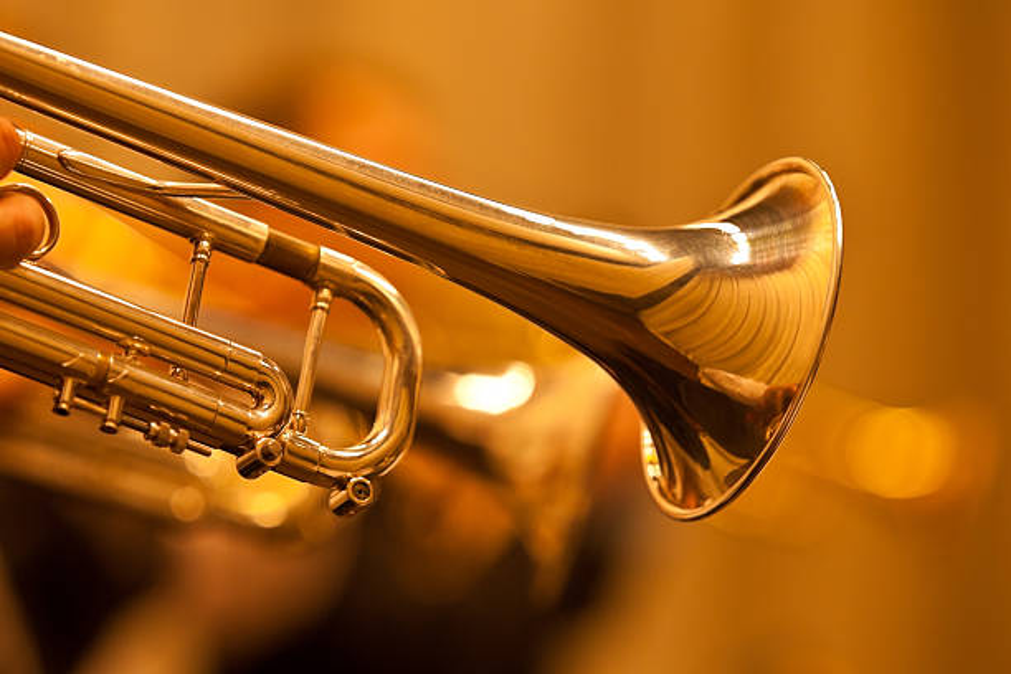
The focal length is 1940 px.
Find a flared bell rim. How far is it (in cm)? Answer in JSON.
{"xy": [810, 369], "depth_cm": 61.2}
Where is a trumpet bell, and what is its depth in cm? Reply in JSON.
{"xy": [730, 334], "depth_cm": 62.6}
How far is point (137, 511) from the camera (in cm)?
84.6
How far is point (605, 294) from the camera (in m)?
0.616
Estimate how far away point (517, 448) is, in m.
0.885
